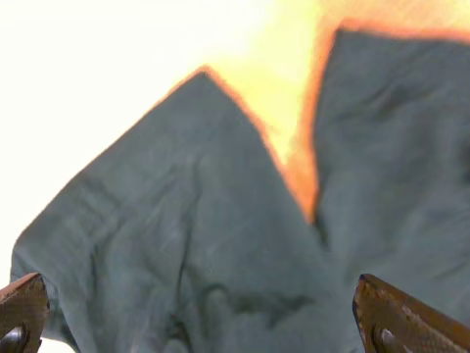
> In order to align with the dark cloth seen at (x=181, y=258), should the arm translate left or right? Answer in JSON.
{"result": "left"}
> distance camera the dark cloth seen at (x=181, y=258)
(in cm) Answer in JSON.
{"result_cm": 27.8}
